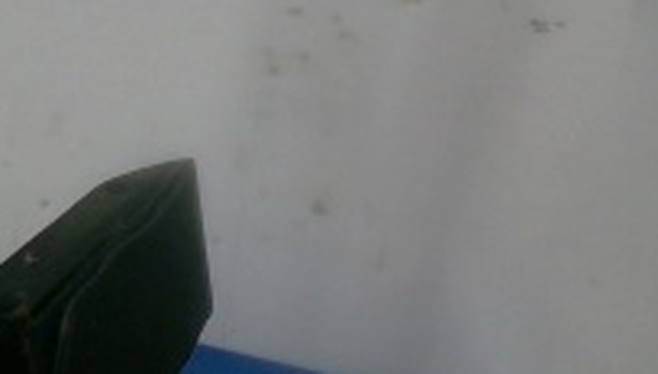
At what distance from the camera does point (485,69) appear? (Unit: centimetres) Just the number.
33.8

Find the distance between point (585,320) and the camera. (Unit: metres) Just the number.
0.328

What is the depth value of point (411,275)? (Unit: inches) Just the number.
13.8

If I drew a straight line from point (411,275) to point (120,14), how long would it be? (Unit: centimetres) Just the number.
20.9

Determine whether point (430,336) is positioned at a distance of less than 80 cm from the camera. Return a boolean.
True

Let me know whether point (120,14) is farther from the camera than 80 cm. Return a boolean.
False

